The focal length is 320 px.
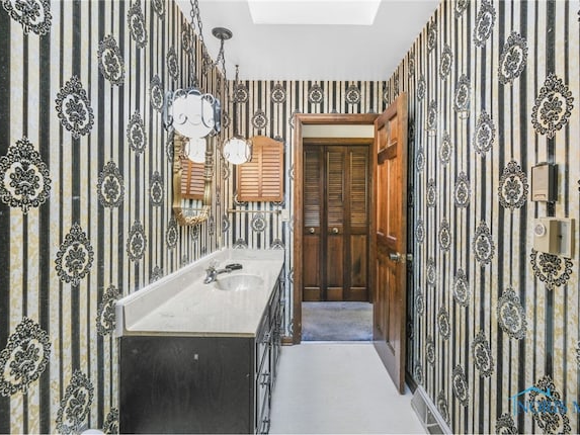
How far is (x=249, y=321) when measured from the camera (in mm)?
1368

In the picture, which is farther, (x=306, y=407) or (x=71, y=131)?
(x=306, y=407)

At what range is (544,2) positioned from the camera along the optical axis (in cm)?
106

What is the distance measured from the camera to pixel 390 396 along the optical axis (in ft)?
7.55

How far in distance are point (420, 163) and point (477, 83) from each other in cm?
81

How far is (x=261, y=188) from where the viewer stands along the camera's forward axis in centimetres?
310

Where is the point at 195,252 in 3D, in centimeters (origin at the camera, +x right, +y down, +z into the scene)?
(-65, 24, 226)

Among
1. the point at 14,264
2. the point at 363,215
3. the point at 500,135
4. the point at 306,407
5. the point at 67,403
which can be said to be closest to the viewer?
the point at 14,264

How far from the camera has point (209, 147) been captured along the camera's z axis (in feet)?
7.89

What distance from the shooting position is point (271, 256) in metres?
3.09

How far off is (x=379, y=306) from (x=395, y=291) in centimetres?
58

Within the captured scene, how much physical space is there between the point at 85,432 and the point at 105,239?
0.63m

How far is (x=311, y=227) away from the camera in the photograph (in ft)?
14.9

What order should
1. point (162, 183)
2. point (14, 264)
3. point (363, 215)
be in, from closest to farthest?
point (14, 264) → point (162, 183) → point (363, 215)

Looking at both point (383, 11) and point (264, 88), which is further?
point (264, 88)

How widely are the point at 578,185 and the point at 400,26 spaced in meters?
1.67

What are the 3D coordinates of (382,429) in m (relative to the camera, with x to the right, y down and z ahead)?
(0.56, 1.29, 1.95)

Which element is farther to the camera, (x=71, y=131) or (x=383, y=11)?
(x=383, y=11)

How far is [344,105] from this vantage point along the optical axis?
3120 mm

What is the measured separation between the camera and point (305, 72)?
9.48 feet

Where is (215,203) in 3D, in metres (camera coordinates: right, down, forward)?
(-0.65, -0.12, 2.83)

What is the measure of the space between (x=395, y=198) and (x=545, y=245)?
1405 millimetres

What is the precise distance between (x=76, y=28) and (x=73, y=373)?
3.64ft
